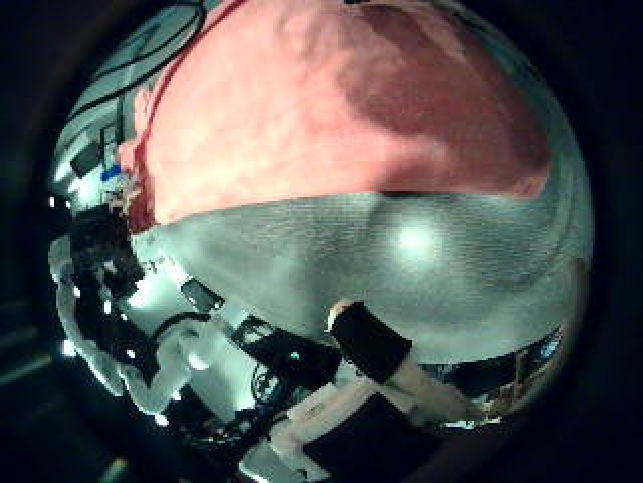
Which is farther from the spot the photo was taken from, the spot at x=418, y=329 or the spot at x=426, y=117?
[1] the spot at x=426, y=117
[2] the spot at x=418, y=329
2
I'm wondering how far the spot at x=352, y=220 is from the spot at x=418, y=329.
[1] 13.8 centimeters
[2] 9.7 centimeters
1
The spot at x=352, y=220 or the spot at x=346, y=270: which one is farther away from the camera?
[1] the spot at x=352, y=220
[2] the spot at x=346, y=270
2
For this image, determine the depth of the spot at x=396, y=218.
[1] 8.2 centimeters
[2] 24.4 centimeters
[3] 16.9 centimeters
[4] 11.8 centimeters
1
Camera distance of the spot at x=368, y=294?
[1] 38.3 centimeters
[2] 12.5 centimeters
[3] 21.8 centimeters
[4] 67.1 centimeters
2
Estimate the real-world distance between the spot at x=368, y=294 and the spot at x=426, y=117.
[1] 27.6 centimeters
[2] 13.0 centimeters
2
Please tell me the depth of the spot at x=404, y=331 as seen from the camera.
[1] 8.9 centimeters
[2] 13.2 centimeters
2
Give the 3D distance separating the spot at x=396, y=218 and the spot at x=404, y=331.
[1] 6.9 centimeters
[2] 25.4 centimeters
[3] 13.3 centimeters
3
